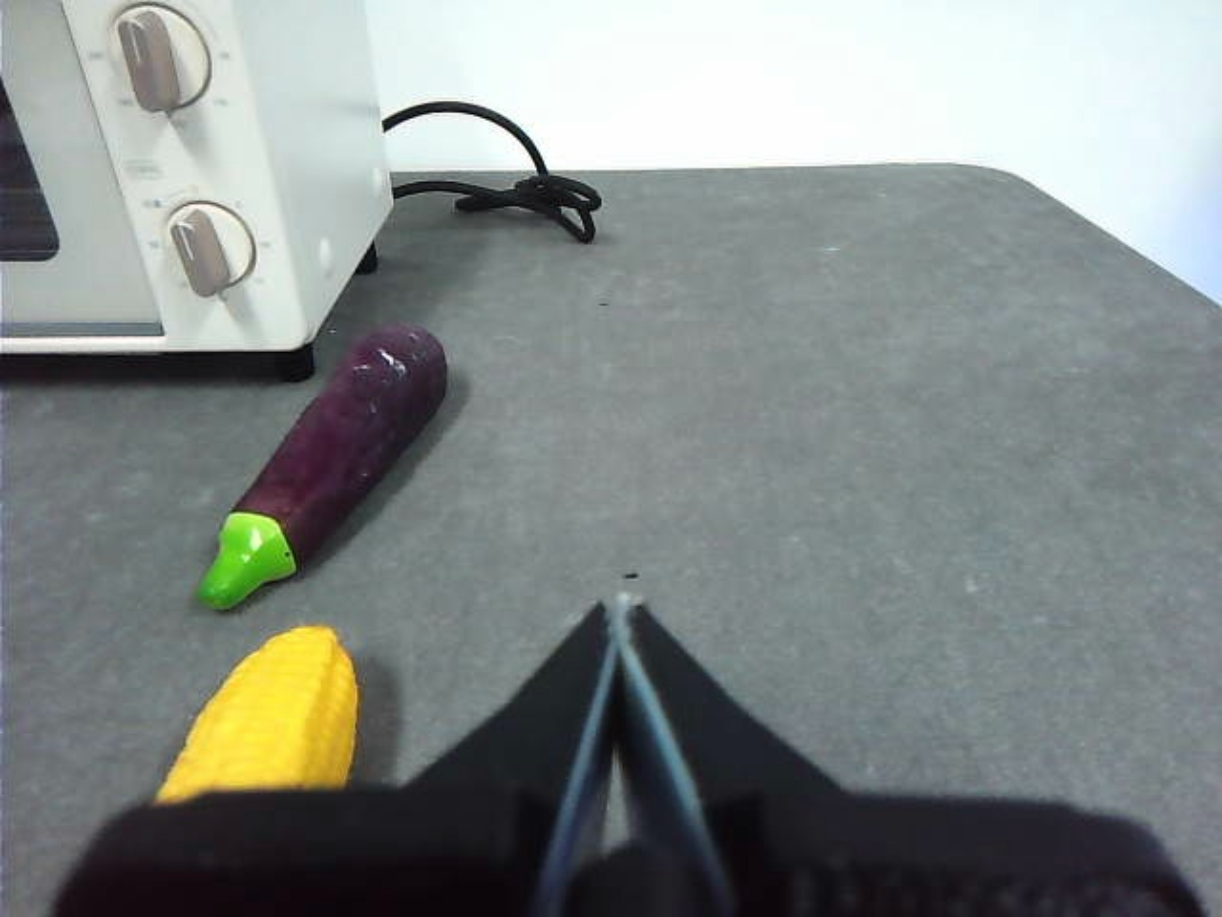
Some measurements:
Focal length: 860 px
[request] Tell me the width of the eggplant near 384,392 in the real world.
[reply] 36 millimeters
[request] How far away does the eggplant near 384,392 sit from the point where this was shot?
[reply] 356 millimeters
